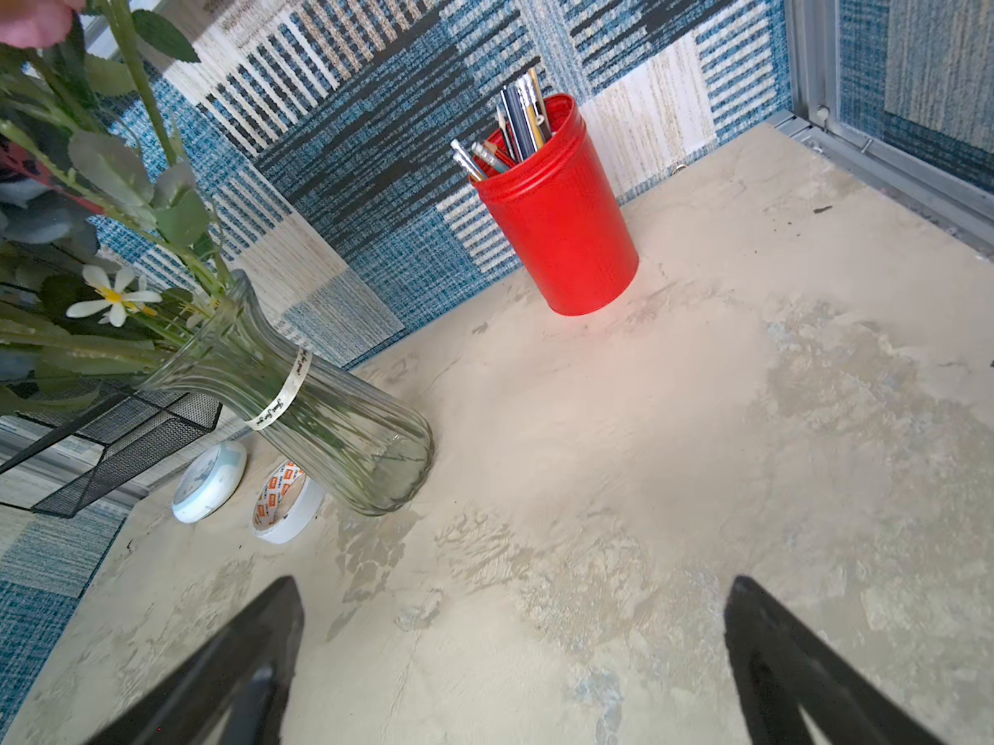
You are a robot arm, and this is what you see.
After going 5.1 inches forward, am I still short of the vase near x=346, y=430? Yes
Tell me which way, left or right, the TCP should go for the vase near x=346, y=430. Left
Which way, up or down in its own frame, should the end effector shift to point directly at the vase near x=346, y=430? Down
